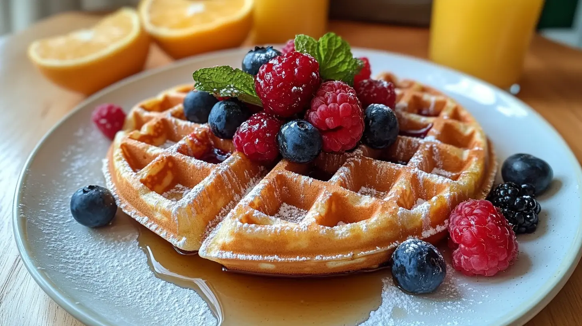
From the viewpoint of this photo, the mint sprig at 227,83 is 260 millimeters away.
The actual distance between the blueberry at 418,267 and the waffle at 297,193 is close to 56 millimeters.
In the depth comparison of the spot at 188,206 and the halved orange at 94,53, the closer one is the spot at 188,206.
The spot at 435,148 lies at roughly 274 millimeters from the camera.
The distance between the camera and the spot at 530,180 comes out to 264 millimeters.
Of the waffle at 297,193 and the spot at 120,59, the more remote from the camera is the spot at 120,59.
